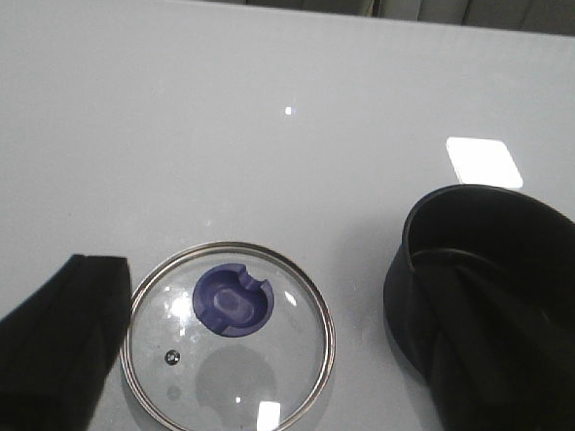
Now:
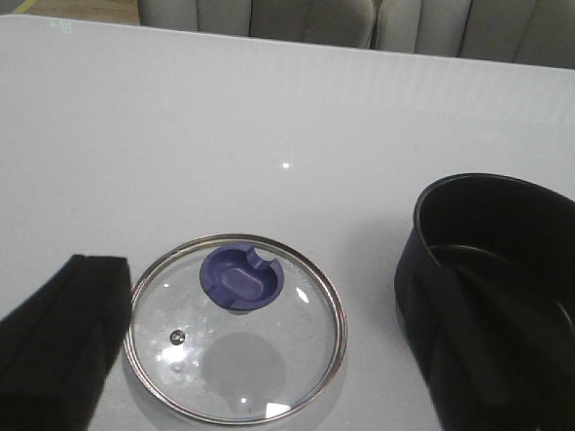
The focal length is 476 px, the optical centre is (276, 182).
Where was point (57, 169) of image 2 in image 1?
[51, 169]
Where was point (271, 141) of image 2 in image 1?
[267, 131]
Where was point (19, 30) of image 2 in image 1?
[5, 3]
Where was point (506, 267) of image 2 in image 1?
[494, 271]
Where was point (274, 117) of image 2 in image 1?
[270, 103]
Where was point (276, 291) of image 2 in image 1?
[267, 315]
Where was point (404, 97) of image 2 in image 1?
[404, 76]
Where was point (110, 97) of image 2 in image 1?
[101, 83]
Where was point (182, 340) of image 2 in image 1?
[177, 359]
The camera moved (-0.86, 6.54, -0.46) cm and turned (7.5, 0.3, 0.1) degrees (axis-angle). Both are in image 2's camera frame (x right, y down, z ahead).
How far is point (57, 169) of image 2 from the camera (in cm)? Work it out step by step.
Same point in image 1: (51, 169)
Lens distortion: small
Without the rotation = (51, 169) rotated by (-7.5, -0.3, -0.1) degrees = (47, 232)
Parallax in y = 232 − 169 = 63 px
Pixels from centre = 232 − 182 = 50 px
Depth = (focal length × move down − pixels from centre × move ahead) ÷ parallax = (476 × 6.54 − 50 × (-0.46)) ÷ 63 = (3113.04 − (-23)) ÷ 63 = 3136.04 ÷ 63 = 49.8 cm
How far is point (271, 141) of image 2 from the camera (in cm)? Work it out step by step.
Same point in image 1: (267, 131)
Lens distortion: small
Without the rotation = (267, 131) rotated by (-7.5, -0.3, -0.1) degrees = (265, 194)
Parallax in y = 194 − 141 = 53 px
Pixels from centre = 194 − 182 = 12 px
Depth = (focal length × move down − pixels from centre × move ahead) ÷ parallax = (476 × 6.54 − 12 × (-0.46)) ÷ 53 = (3113.04 − (-5.52)) ÷ 53 = 3118.56 ÷ 53 = 58.8 cm
